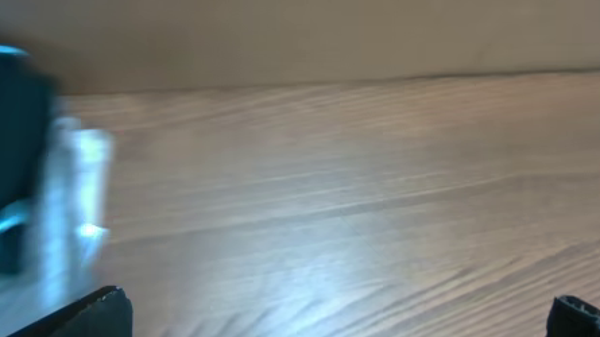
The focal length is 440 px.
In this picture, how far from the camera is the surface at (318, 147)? Approx. 52.2 cm
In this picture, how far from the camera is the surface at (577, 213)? Approx. 55.2 cm
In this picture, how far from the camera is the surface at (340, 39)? Approx. 46.6 cm
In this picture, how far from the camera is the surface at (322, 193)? Approx. 50.1 cm
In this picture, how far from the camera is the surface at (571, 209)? Approx. 55.2 cm
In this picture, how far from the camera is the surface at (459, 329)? Approx. 46.7 cm
